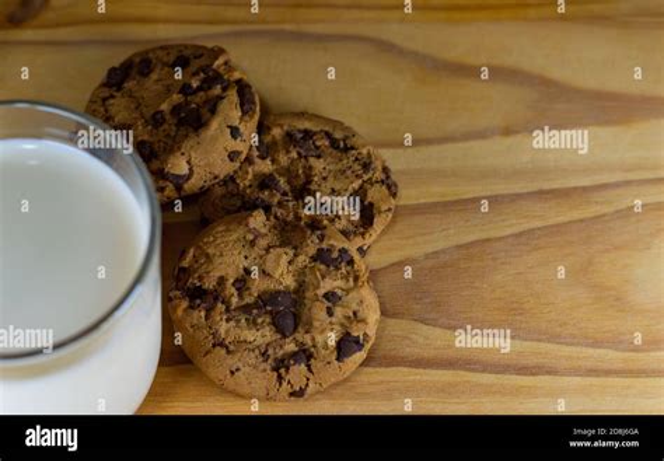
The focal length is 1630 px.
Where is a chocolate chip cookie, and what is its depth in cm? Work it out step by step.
Pixel: (272, 306)
Edges: (177, 280), (373, 334)
Size in pixels = √((373 - 177)² + (334 - 280)²) = 203 px
Actual size ≈ 6.4 cm
Distance from the camera = focal length × actual size / size in pixels = 1630 × 6.4 / 203 = 51.4 cm
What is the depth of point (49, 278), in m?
0.456
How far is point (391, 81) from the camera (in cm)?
56.7
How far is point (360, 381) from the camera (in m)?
0.527
